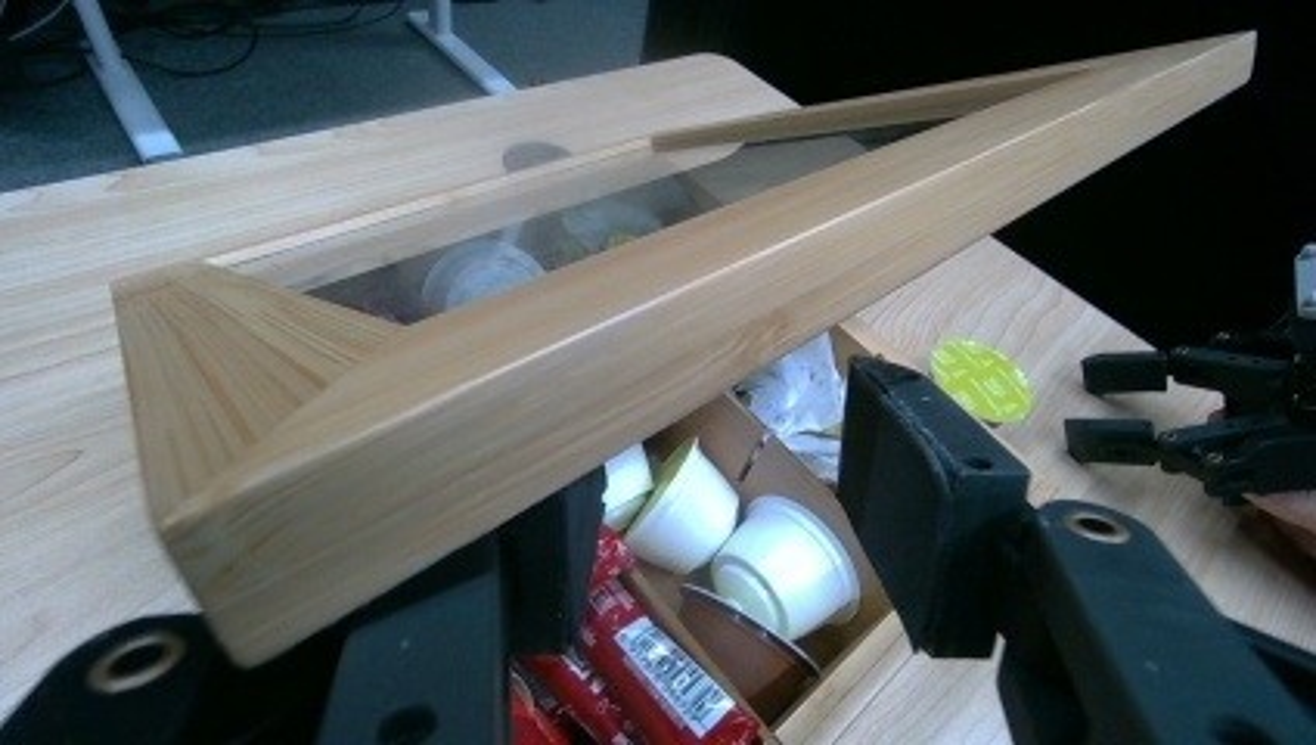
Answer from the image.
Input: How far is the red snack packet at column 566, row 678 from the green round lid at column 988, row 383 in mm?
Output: 250
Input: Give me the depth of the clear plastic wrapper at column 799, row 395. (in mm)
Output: 256
